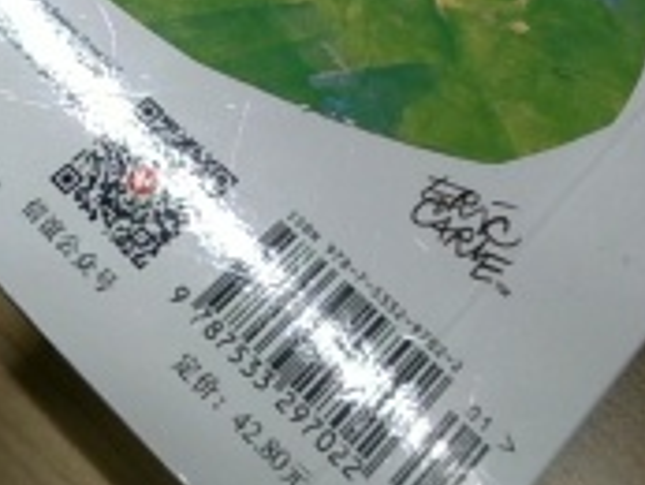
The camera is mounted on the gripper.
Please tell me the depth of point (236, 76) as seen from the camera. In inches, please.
3 inches

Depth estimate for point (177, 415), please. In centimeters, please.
7 centimeters

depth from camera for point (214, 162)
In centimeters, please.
8 centimeters

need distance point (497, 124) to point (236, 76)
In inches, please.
1 inch

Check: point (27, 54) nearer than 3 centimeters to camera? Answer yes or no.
no

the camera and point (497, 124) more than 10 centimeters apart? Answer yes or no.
no

